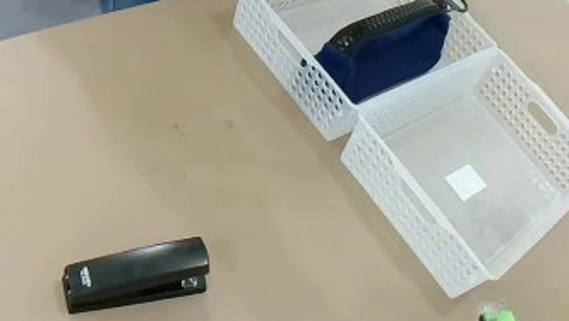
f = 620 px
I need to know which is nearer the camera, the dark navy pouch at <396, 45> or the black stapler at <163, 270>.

black stapler

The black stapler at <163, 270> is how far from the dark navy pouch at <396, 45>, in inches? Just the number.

15.7

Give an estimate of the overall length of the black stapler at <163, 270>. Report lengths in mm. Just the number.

116

